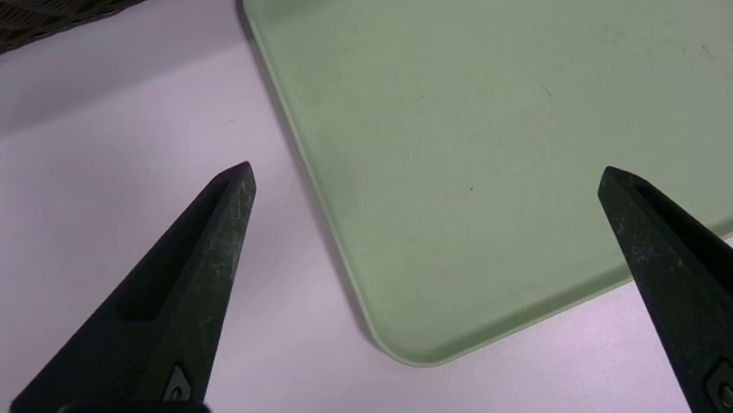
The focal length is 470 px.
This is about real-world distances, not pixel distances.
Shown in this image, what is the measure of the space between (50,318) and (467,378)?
0.25 metres

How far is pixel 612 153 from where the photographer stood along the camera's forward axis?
28.6 centimetres

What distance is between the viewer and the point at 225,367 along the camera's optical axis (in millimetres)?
277

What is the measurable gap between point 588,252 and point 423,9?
18.4 centimetres

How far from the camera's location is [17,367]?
276mm

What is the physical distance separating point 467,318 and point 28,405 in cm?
24.3

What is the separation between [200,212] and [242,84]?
20.7 cm

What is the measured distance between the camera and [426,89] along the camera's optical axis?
288 mm

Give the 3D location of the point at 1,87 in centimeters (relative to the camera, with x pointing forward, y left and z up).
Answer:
(28.7, 22.0, 7.2)

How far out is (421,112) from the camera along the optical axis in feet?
0.94

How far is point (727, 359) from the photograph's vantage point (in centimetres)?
7.4

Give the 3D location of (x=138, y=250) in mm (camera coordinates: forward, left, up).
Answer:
(282, 134, -26)

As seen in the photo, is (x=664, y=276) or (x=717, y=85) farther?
(x=717, y=85)

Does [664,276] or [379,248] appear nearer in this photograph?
[664,276]

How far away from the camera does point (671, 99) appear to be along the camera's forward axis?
289mm

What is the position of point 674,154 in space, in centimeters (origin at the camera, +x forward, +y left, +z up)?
(28.6, -19.8, 3.3)

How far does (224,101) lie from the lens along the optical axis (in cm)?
28.8

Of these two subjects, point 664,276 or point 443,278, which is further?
point 443,278

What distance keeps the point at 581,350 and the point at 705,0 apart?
0.25m

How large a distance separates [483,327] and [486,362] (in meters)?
0.02

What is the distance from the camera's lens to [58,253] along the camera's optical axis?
28.1 centimetres
